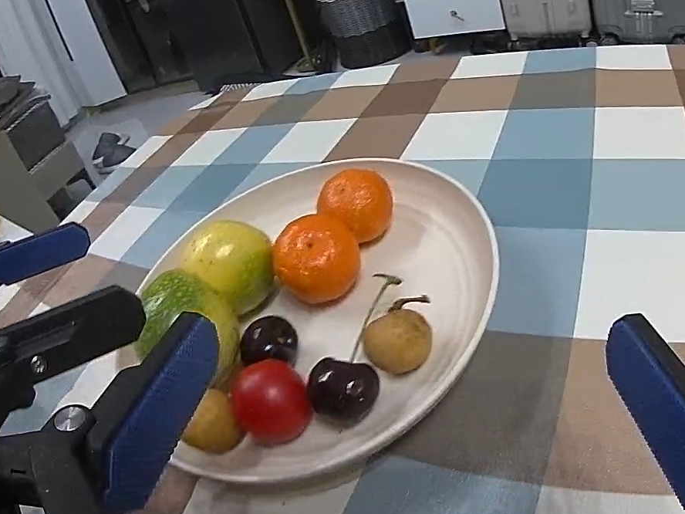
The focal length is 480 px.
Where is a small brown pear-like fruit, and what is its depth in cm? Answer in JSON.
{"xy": [396, 337], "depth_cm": 17.1}
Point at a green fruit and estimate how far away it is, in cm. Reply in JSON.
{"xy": [229, 254], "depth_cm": 20.9}
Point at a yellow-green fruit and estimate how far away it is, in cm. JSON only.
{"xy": [212, 431], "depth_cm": 15.4}
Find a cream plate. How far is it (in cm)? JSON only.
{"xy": [439, 244], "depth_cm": 23.7}
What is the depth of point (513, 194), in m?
0.26
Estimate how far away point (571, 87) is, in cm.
34.8
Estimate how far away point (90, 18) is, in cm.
234.5
